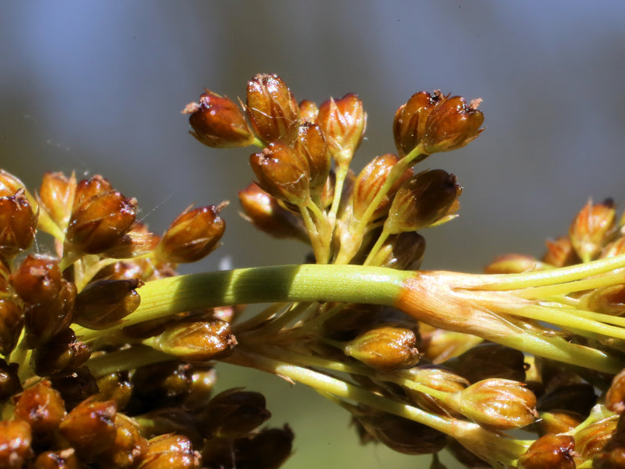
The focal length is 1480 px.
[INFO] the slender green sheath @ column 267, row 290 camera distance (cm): 6
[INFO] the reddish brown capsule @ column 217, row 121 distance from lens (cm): 6
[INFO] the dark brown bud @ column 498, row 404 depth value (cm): 6
